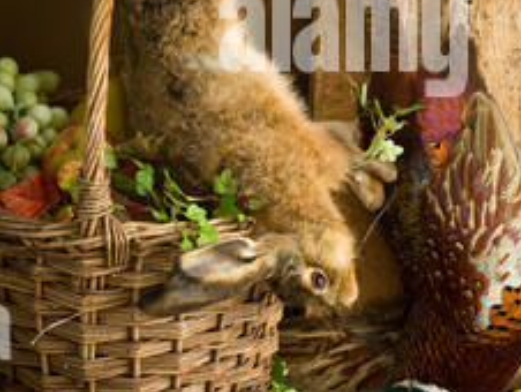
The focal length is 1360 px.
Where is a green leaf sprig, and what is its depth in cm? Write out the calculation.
Pixel: (180, 201)
Endpoints: (107, 164), (247, 222)
Size in pixels = √((247 − 107)² + (222 − 164)²) = 152 px
Physical size ≈ 13.1 cm
Distance from the camera = focal length × physical size / size in pixels = 1360 × 13.1 / 152 = 117.2 cm
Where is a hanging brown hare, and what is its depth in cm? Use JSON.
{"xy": [206, 42], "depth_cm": 122.0}
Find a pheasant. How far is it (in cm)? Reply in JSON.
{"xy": [443, 208], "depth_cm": 128.2}
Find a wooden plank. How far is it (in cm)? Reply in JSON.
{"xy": [506, 72], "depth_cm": 142.5}
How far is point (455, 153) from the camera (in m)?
1.301
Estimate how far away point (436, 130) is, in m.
1.310
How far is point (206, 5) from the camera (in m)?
1.227
